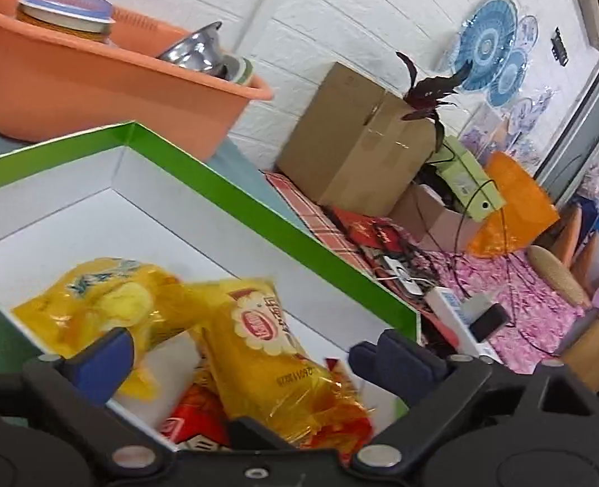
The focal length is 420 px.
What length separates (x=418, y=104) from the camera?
2.466 feet

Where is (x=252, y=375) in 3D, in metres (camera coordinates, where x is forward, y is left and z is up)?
(0.175, 0.020, -0.058)

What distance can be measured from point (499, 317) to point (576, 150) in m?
2.068

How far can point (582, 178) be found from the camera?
2.423m

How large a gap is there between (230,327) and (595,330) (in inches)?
101.28

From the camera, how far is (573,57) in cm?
133.9

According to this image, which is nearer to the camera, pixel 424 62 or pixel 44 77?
pixel 44 77

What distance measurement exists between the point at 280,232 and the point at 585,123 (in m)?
2.355

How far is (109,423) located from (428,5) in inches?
37.61

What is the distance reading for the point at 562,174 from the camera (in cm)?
216.1

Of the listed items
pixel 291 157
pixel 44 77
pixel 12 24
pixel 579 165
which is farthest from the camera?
pixel 579 165

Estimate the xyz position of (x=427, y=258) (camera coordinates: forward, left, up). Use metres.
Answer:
(0.889, -0.281, -0.033)

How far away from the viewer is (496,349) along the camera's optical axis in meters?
0.747

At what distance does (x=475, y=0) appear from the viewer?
0.839m

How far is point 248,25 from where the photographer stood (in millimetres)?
608

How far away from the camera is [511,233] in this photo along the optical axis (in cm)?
117.6

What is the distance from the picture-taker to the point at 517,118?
136.5cm

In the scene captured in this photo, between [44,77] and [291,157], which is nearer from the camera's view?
[44,77]

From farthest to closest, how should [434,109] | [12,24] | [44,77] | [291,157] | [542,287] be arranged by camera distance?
[542,287] → [291,157] → [434,109] → [44,77] → [12,24]

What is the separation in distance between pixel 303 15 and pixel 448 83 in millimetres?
309

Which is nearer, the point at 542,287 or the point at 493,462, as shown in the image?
the point at 493,462

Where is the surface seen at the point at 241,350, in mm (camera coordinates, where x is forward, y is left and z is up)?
(183, 26, -48)

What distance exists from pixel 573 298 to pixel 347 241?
1.410 meters
